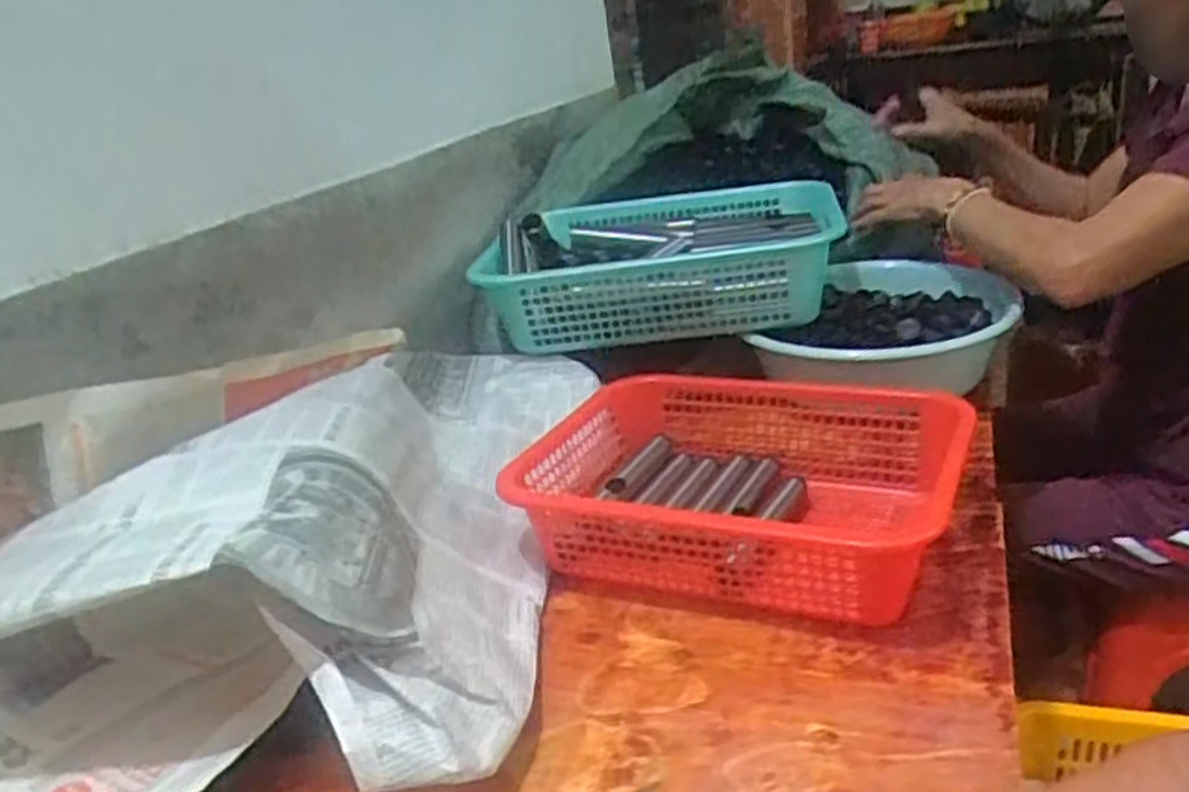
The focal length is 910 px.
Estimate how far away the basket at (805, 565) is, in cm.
74.2
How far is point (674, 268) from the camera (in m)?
0.914
